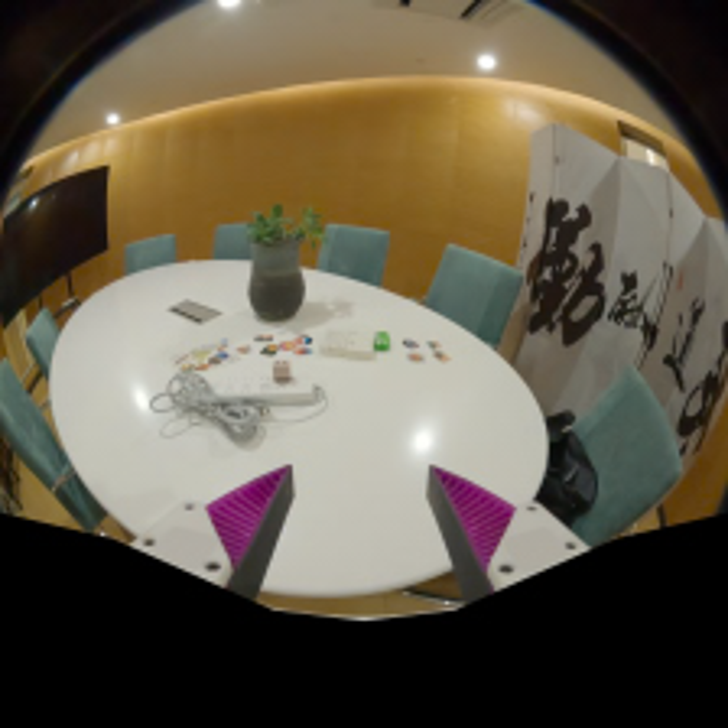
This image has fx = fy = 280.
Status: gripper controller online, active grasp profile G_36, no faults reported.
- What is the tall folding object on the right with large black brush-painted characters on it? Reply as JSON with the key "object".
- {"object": "folding screen"}
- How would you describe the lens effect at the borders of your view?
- Fisheye distortion with dark edges
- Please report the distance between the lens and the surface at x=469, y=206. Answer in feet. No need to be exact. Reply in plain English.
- The camera is 7 feet from the surface at x=469, y=206.
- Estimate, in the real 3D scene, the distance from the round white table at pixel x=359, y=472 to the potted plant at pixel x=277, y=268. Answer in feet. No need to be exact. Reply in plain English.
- They're about 2 feet apart.
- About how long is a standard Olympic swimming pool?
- A standard Olympic swimming pool is 50 metres long.
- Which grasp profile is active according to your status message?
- G_36
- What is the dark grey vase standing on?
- The dark grey vase is standing on the white table.
